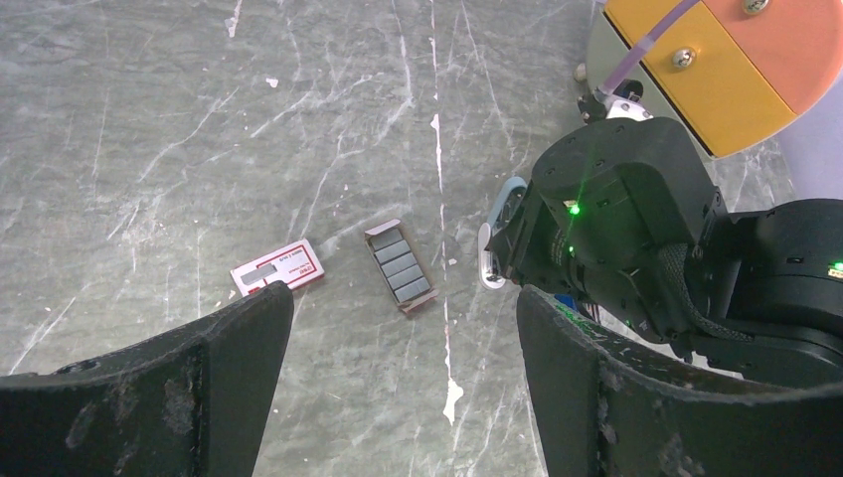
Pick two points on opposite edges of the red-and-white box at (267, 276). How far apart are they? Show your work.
Real span ≈ 6.7 cm
Opposite edges: (238, 289), (315, 256)
Span in the image = √((315 − 238)² + (289 − 256)²) = 84 px
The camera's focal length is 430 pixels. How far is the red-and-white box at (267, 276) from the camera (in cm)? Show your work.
Distance = focal length × real span ÷ span in the image = 430 × 6.7 ÷ 84 = 34.3 cm
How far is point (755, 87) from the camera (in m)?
0.42
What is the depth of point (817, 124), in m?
0.70
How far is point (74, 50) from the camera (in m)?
0.39
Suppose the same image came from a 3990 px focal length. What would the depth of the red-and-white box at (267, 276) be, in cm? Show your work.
Distance = focal length × real span ÷ span in the image = 3990 × 6.7 ÷ 84 = 318.2 cm
